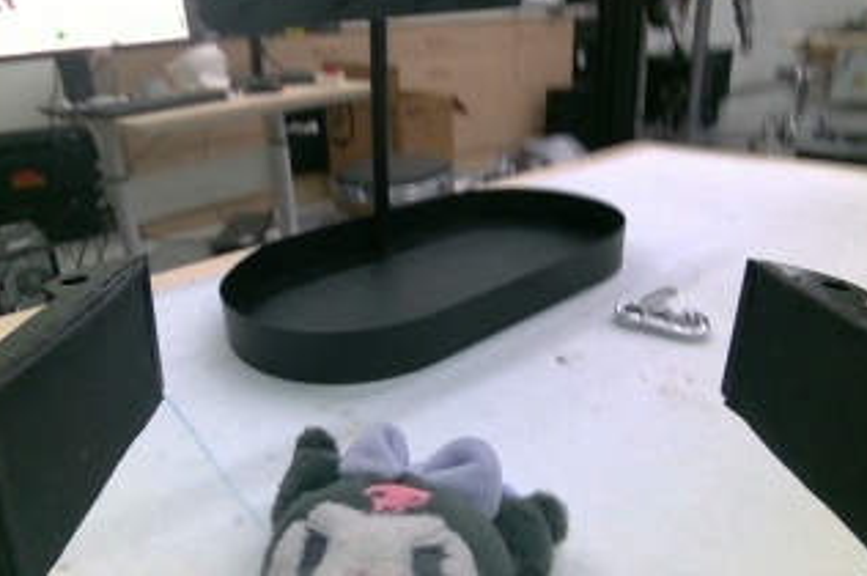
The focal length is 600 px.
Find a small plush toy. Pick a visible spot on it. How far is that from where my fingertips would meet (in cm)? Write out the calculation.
Where the fingertips would meet: at (432, 286), depth ≈ 11.4 cm
Small plush toy: at (379, 514), depth ≈ 14.8 cm
Ahead = object depth - fingertip depth = 14.8 - 11.4 = 3.4 cm
Right of the fingertips ≈ -1.0 cm
Down from the fingertips ≈ 5.9 cm
Straight-line distance = √(ahead² + right² + down²) = √(3.4² + (-1.0)² + 5.9²) = 6.9 cm
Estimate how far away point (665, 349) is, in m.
0.309
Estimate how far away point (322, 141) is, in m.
2.686
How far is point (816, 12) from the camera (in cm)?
388.8
